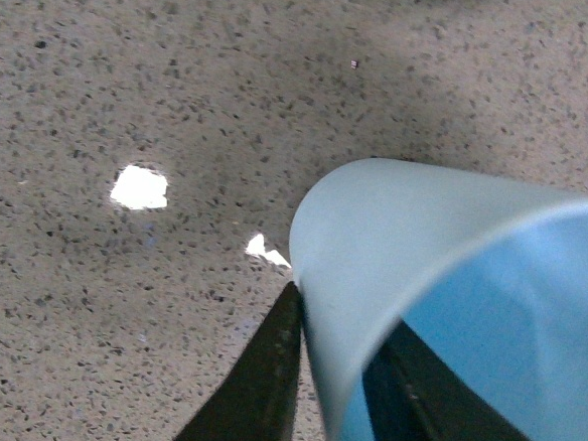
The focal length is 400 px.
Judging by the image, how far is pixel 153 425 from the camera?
14.9 cm

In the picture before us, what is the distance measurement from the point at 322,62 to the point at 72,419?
0.499 ft

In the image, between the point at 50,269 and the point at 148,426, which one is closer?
the point at 50,269

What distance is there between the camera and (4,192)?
0.119 metres

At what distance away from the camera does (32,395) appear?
13.6 cm

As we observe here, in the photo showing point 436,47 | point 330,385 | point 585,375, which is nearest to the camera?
point 330,385

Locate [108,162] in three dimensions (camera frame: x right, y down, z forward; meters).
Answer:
(-0.058, -0.018, 0.124)

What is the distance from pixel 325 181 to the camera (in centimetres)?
13.5

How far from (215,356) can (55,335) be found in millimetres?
55

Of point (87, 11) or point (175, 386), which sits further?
point (175, 386)

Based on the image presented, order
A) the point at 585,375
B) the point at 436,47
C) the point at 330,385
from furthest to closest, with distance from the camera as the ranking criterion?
1. the point at 436,47
2. the point at 585,375
3. the point at 330,385

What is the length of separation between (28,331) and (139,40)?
0.101m

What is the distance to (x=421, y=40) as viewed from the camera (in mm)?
136

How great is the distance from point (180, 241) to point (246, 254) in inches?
0.90

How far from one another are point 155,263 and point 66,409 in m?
0.063

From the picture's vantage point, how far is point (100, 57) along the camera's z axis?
0.116m

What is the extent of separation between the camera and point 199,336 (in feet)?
0.475

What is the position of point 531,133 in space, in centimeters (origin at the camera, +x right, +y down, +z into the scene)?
(9.0, -3.3, 15.4)

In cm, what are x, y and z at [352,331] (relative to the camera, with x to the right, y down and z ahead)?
(1.0, 1.9, 7.0)

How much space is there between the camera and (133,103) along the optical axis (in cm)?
12.1

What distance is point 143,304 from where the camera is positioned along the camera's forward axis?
137 mm

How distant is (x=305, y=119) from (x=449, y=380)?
0.092 meters
